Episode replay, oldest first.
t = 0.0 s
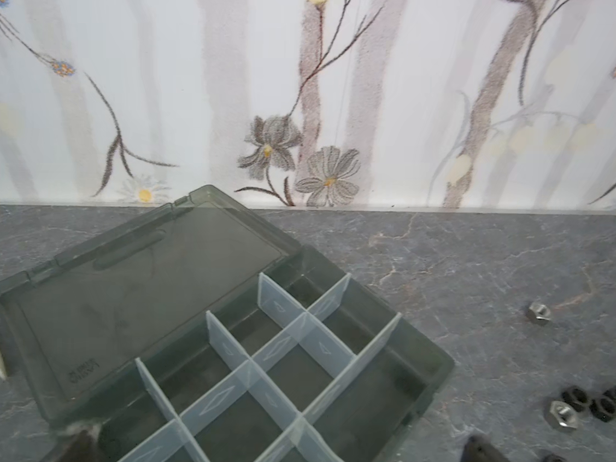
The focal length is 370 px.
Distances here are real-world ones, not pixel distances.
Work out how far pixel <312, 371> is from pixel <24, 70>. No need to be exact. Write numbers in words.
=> Four hundred seventy-three millimetres.
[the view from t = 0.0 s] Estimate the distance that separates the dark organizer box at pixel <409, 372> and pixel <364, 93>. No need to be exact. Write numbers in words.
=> Three hundred thirty-six millimetres.
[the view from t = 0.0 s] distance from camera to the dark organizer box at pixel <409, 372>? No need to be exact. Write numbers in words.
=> Three hundred ninety millimetres.
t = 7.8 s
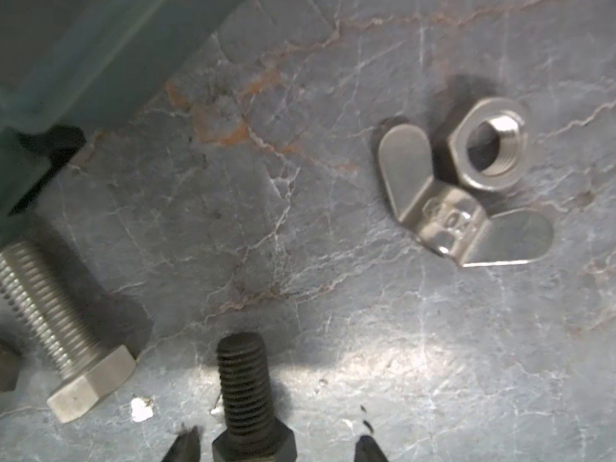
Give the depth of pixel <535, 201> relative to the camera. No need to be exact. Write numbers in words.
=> One hundred twenty-five millimetres.
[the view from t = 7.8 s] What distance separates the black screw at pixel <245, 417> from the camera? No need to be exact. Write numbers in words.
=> One hundred eight millimetres.
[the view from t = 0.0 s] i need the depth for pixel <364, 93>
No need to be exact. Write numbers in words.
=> Five hundred twelve millimetres.
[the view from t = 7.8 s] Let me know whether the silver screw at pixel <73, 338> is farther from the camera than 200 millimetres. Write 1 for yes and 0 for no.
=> 0
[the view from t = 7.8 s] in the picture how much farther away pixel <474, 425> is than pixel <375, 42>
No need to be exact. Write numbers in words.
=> Twenty-five millimetres.
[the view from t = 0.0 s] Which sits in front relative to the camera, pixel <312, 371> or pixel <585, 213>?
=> Pixel <312, 371>.
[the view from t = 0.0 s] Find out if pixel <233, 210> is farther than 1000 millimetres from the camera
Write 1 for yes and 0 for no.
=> 0
